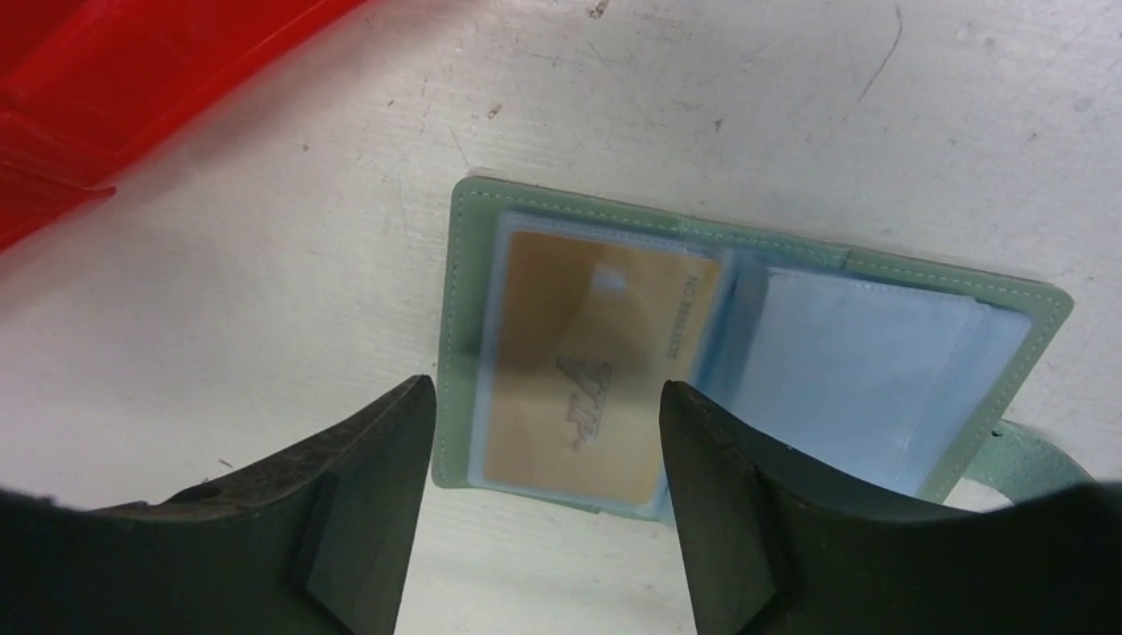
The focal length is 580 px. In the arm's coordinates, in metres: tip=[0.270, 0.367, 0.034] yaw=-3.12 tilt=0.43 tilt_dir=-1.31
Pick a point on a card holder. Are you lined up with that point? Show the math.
Card holder: at (863, 349)
Going straight down, the gripper lands at: (552, 353)
Error right in the image ≈ 0.085 m
Error up in the image ≈ 0.006 m
Image right, in the arm's axes = (cos(yaw), sin(yaw)) = (cos(-3.12), sin(-3.12)) = (-1.000, -0.022)
Image up, in the arm's axes = (-sin(yaw), cos(yaw)) = (0.022, -1.000)
Move = error right × image right + error up × image up = 0.085 × (-1.000, -0.022) + 0.006 × (0.022, -1.000) = (-0.085, -0.008) m
Target = tip + move = (0.270, 0.367) + (-0.085, -0.008) = (0.185, 0.359) m
Length of the move = √((-0.085)² + (-0.008)²) = 0.085 m
Lined up (within 0.02 m)? 0.085 ≥ 0.02, so no
